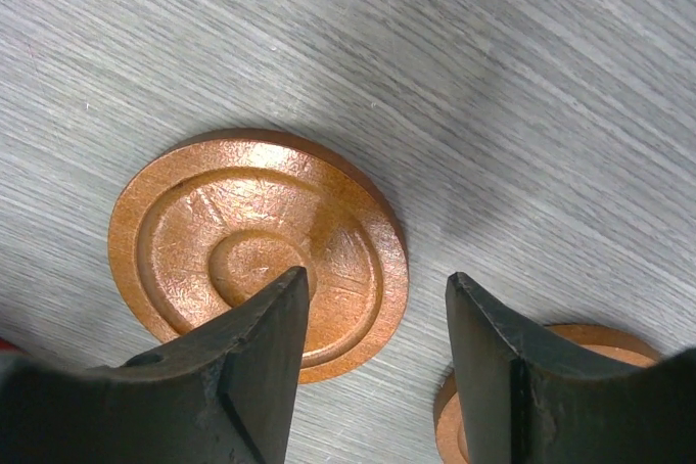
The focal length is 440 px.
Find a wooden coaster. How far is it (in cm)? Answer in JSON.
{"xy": [250, 203], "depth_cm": 15.0}
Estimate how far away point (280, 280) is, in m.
0.130
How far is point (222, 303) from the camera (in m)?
0.172
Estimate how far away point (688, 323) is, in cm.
18.0
